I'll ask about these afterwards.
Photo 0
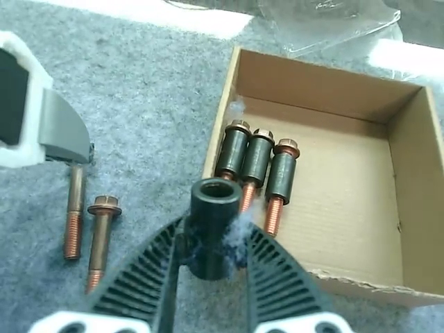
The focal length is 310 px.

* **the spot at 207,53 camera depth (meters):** 0.298
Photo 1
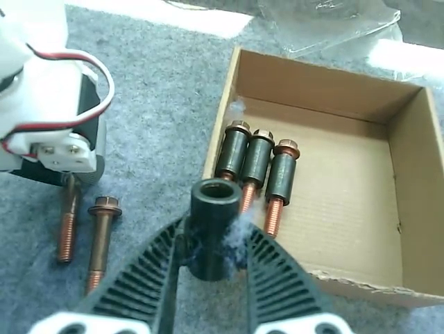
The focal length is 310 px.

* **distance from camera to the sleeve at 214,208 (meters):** 0.103
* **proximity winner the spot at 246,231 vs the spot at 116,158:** spot at 246,231
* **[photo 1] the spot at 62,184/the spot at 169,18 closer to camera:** spot at 62,184
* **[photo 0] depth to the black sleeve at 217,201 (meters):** 0.102
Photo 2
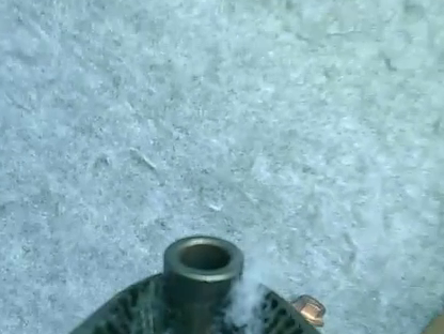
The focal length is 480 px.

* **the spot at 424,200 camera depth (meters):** 0.258
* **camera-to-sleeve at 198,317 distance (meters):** 0.106
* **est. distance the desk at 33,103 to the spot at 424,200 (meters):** 0.213
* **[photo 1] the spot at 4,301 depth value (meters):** 0.179
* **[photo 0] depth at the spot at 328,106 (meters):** 0.269
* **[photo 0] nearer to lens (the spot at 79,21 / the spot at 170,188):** spot at 170,188
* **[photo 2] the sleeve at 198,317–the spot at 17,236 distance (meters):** 0.185
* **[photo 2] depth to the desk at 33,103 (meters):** 0.255
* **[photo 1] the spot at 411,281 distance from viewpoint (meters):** 0.206
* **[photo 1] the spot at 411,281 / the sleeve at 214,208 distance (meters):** 0.172
